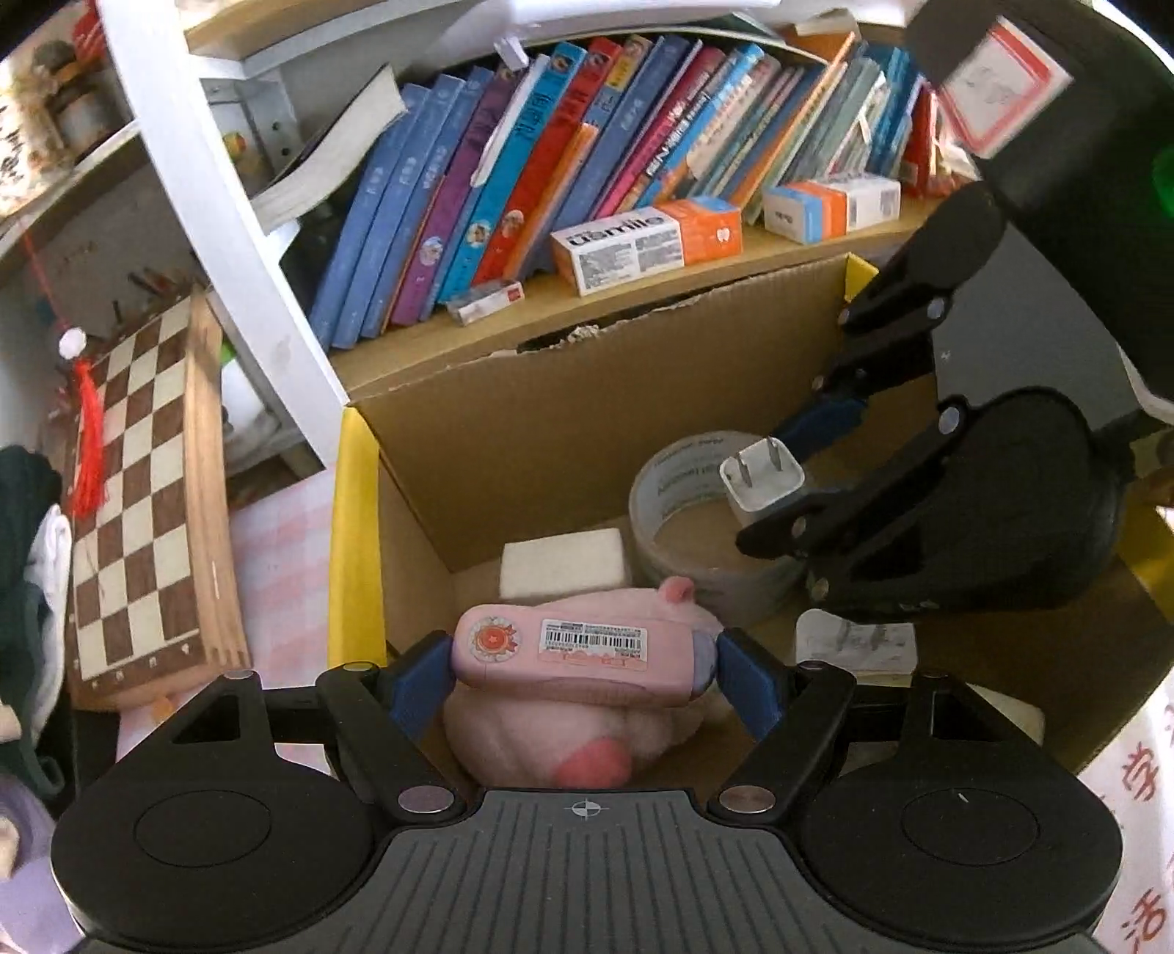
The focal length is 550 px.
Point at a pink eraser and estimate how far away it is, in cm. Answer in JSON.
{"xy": [593, 657], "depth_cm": 13.8}
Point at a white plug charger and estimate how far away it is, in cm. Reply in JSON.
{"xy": [764, 475], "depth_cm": 19.1}
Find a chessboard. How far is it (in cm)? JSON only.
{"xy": [152, 624], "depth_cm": 23.1}
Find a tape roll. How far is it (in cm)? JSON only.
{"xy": [679, 478], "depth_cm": 26.5}
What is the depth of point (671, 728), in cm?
15.4
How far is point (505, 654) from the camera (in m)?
0.14
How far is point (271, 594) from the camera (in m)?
0.30
